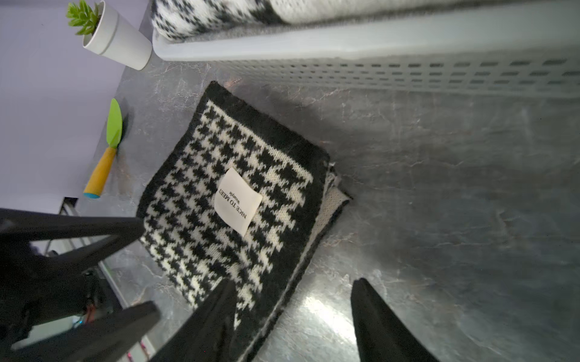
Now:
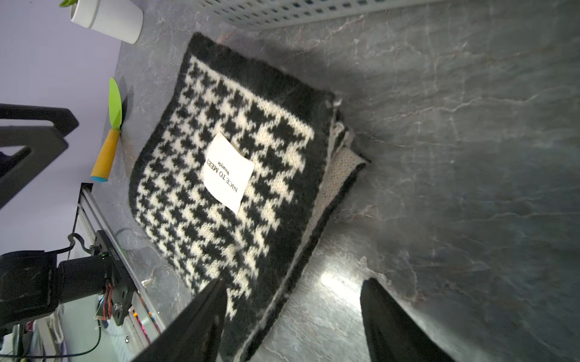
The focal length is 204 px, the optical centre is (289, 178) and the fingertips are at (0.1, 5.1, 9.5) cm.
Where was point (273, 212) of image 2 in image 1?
[277, 237]
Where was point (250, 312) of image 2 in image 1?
[254, 321]
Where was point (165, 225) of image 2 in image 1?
[172, 244]
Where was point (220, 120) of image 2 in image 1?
[233, 157]
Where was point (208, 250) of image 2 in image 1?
[214, 268]
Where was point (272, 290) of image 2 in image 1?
[274, 301]
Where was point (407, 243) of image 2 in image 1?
[379, 263]
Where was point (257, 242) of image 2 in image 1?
[261, 261]
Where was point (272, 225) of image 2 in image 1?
[276, 247]
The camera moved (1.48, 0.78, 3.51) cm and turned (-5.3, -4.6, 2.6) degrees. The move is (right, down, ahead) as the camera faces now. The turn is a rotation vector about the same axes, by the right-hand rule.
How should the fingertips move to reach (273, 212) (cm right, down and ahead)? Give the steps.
Same point in image 1: (277, 237)
Lens distortion: small
Corrected for the turn = (277, 237) rotated by (5.3, 4.6, -2.6) degrees = (296, 217)
Disparity in x = 296 - 273 = 23 px
Pixels from centre = 296 - 289 = 7 px
Depth = (focal length · move right - pixels from centre · move ahead) / disparity = (204 · 1.48 - 7 · 3.51) / 23 = (301.92 - 24.57) / 23 = 277.35 / 23 = 12.1 cm
Right of the camera = (x - centre x) · depth / focal length = (273 - 289) · 12.1 / 204 = -0.9 cm
Down from the camera = (y - centre y) · depth / focal length = (212 - 178) · 12.1 / 204 = 2.0 cm
Offset = (right, down, depth) - fingertips = (-0.9, 2.0, 12.1) - (0.1, 5.1, 9.5) = (-1.0, -3.1, 2.6) cm
If I closed now, would that point be between the fingertips? no
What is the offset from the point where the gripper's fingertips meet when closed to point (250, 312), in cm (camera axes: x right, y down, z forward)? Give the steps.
Same point in image 1: (254, 321)
Lens distortion: small
Corrected for the turn = (254, 321) rotated by (5.3, 4.6, -2.6) degrees = (278, 294)
Disparity in x = 278 - 250 = 28 px
Pixels from centre = 278 - 289 = -11 px
Depth = (focal length · move right - pixels from centre · move ahead) / disparity = (204 · 1.48 - (-11) · 3.51) / 28 = (301.92 - (-38.61)) / 28 = 340.53 / 28 = 12.2 cm
Right of the camera ≈ -2.3 cm
Down from the camera ≈ 7.5 cm
Offset = (right, down, depth) - fingertips = (-2.3, 7.5, 12.2) - (0.1, 5.1, 9.5) = (-2.4, 2.4, 2.7) cm
If I closed now, would that point be between the fingertips? no
